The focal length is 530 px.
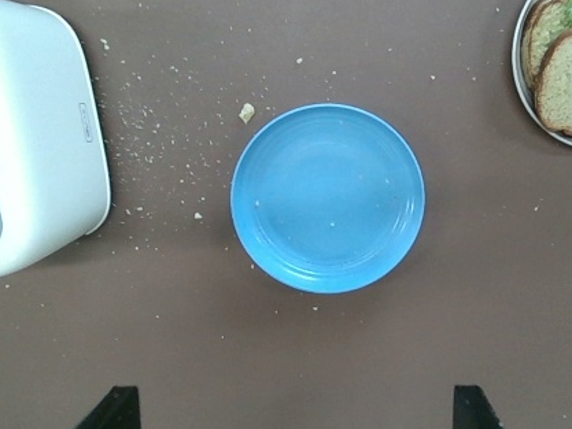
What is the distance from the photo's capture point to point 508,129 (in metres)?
0.536

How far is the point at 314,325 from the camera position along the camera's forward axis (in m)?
0.600

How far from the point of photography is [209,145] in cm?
55.9

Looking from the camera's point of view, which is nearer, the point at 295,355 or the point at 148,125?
the point at 148,125

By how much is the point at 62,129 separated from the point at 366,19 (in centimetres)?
30.2

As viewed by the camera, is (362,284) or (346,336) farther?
(346,336)

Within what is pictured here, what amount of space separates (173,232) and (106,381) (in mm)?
197

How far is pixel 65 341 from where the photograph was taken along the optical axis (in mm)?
622

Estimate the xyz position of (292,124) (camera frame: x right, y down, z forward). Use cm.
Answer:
(0.8, -9.1, 53.3)

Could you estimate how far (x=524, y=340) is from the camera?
0.588 m

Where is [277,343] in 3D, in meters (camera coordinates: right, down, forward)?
(-0.008, 0.145, 0.607)

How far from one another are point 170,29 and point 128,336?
33.7 centimetres

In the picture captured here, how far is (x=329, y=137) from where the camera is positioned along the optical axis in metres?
0.541

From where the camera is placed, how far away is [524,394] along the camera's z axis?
0.604 metres

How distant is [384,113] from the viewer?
1.772ft

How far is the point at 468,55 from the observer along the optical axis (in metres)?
0.522

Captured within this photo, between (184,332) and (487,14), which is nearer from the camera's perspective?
(487,14)

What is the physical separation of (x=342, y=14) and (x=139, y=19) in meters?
0.202

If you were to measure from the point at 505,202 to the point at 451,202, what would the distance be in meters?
0.058

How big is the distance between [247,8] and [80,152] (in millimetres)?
211

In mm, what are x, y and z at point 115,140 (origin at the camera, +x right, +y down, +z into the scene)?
(-175, -77, 564)
